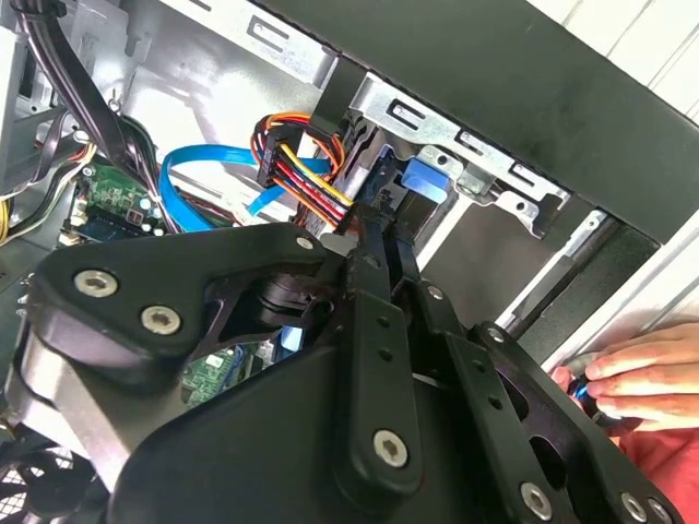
Depth-wise, of the spot at pixel (x=428, y=318) and the spot at pixel (x=269, y=418), the nearer is the spot at pixel (x=269, y=418).
The spot at pixel (x=35, y=72) and the spot at pixel (x=428, y=318) are 30.2 centimeters apart.
Comparing the spot at pixel (x=501, y=252) and the spot at pixel (x=526, y=461), the smaller distance from the camera belongs to the spot at pixel (x=526, y=461).
The straight-line distance between the spot at pixel (x=301, y=423) and the spot at pixel (x=269, y=418) is 0.5 centimeters.
